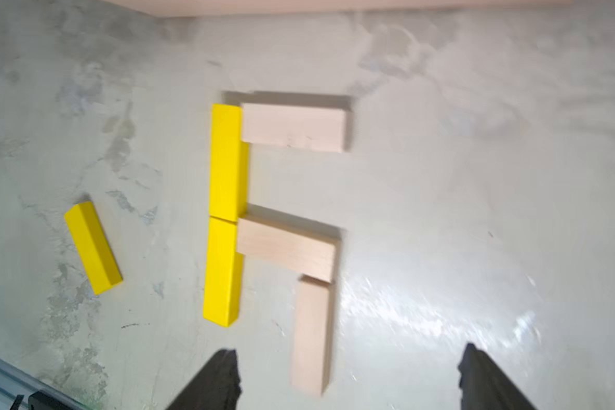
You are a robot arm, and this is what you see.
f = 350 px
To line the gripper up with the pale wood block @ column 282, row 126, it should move 5 cm left and 0 cm up.
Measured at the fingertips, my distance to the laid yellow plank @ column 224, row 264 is 24 cm.
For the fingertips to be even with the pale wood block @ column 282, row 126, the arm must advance 20 cm.
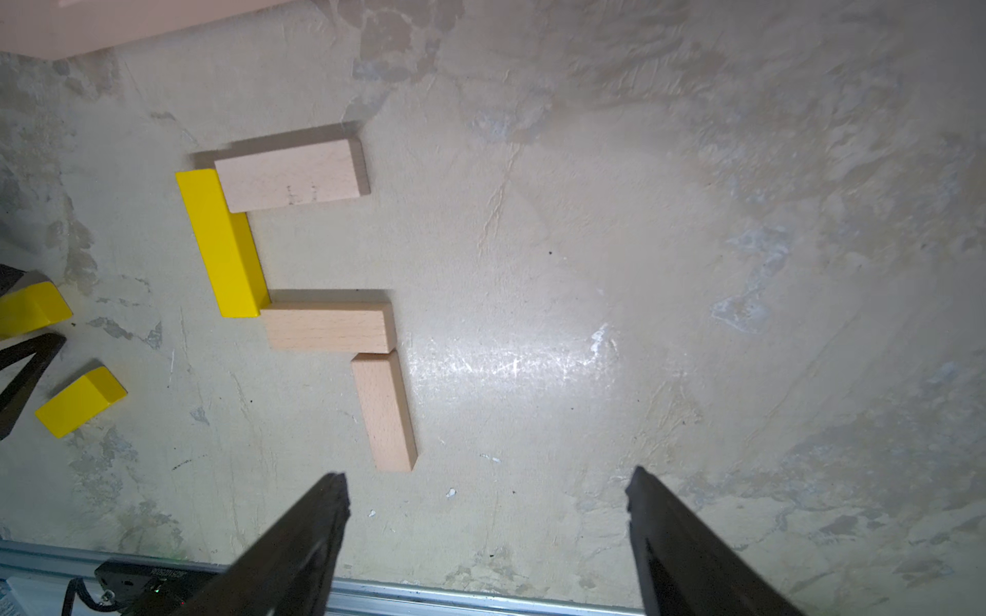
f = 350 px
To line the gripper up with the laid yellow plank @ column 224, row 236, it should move 17 cm left and 3 cm up.
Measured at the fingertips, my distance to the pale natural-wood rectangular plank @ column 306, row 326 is 19 cm.
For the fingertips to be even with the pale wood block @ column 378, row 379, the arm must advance 13 cm.
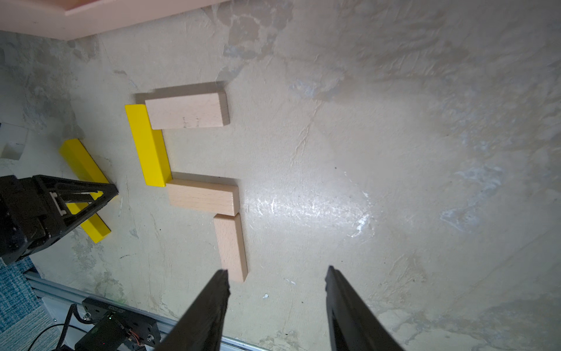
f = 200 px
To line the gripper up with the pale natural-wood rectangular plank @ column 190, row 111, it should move 9 cm left and 5 cm up.
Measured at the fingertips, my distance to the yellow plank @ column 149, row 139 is 22 cm.
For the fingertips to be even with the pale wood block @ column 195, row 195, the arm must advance 13 cm.
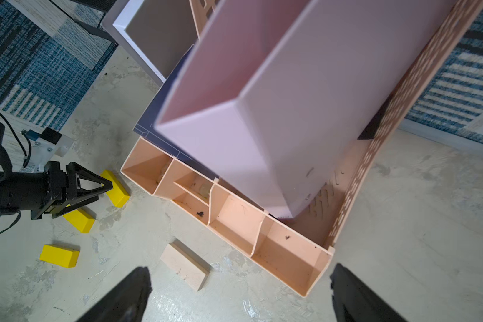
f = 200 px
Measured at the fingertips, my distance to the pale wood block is 27 cm.
